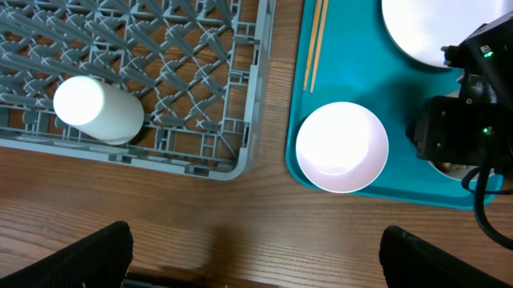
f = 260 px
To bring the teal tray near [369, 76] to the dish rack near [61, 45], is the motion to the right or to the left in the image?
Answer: Left
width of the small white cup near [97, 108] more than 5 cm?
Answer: Yes
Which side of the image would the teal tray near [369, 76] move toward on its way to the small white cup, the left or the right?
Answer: Left
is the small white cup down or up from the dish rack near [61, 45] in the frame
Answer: Down
